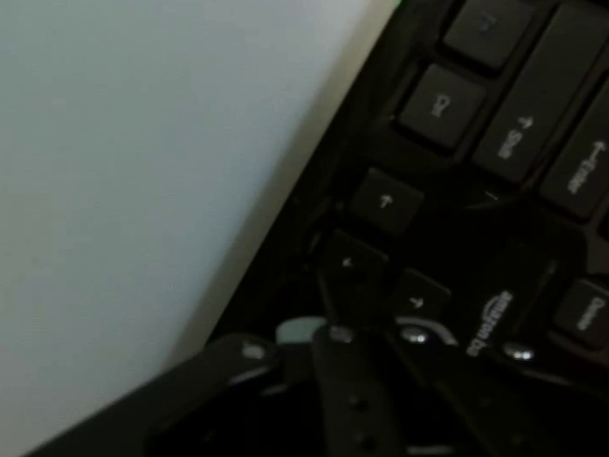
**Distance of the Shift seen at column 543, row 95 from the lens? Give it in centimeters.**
The image puts the Shift seen at column 543, row 95 at a depth of 17.3 cm.

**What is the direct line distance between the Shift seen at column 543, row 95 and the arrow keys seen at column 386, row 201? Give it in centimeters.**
The 3D distance between the Shift seen at column 543, row 95 and the arrow keys seen at column 386, row 201 comes to 4.8 cm.

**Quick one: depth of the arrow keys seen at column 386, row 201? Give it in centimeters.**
Relative to the camera, the arrow keys seen at column 386, row 201 sit at a depth of 17.5 cm.

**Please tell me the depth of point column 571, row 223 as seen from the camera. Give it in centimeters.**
The range from the camera to point column 571, row 223 is 17.4 cm.

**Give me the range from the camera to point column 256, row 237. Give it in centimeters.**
From where the picture was taken, point column 256, row 237 is about 19.1 cm away.

